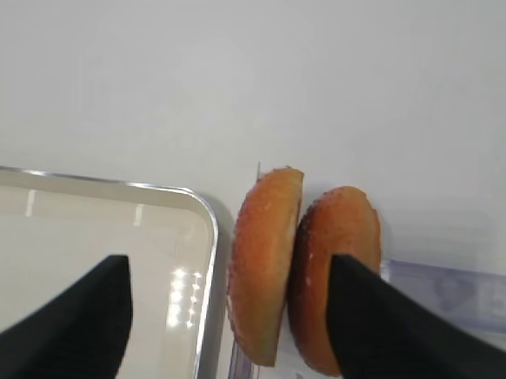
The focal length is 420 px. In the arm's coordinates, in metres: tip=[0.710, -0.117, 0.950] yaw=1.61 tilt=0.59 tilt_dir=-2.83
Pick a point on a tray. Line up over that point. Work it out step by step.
Tray: at (31, 230)
Spot straight below the gripper: (249, 280)
Error right in the picture ~ -0.173 m
Error up in the picture ~ 0.033 m
Picture right, in the arm's axes = (cos(yaw), sin(yaw)) = (cos(1.61), sin(1.61)) = (-0.039, 0.999)
Picture up, in the arm's axes = (-sin(yaw), cos(yaw)) = (-0.999, -0.039)
Move = error right * picture right + error up * picture up = -0.173 * (-0.039, 0.999) + 0.033 * (-0.999, -0.039) = (-0.026, -0.174) m
Target = tip + move = (0.710, -0.117) + (-0.026, -0.174) = (0.684, -0.291) m
Length of the move = sqrt((-0.026)**2 + (-0.174)**2) = 0.176 m
Lined up already (within 0.02 m)? 0.176 >= 0.02, so no
